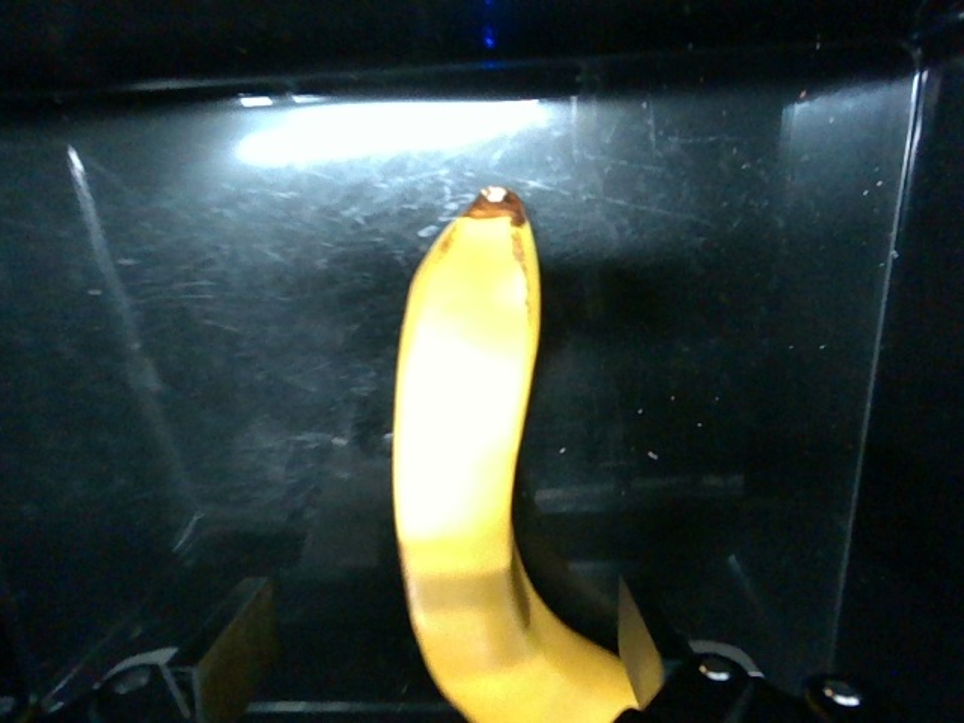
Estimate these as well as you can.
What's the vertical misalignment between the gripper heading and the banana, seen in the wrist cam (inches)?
Moving 0.8 inches down aligns it.
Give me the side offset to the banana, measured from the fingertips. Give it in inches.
Close to 0.6 inches to the right.
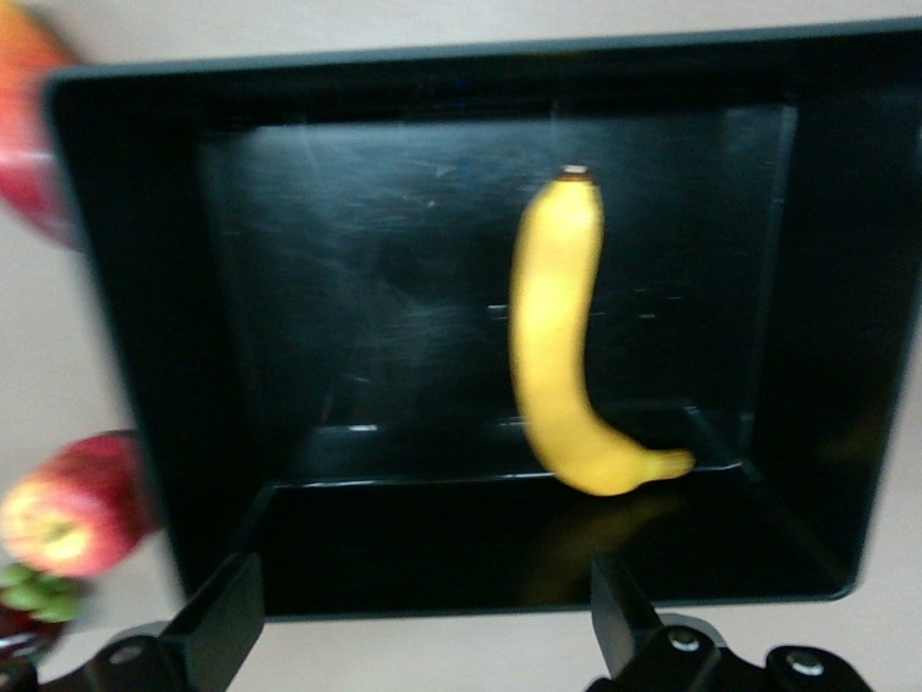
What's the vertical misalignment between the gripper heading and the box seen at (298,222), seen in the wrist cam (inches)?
Moving 4.7 inches up aligns it.
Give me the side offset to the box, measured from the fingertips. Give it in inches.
Close to 3.1 inches to the left.
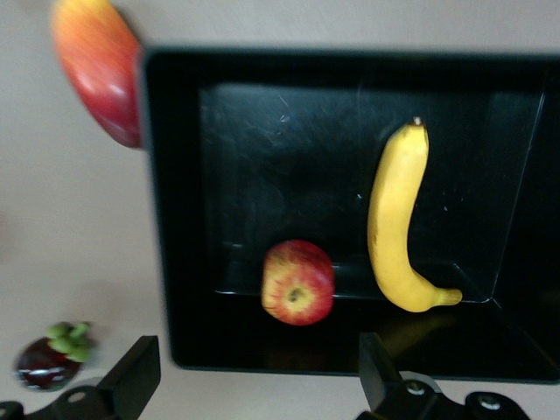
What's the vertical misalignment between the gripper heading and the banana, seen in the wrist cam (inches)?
Moving 3.7 inches up aligns it.
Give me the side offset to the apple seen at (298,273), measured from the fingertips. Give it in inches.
Close to 0.9 inches to the right.
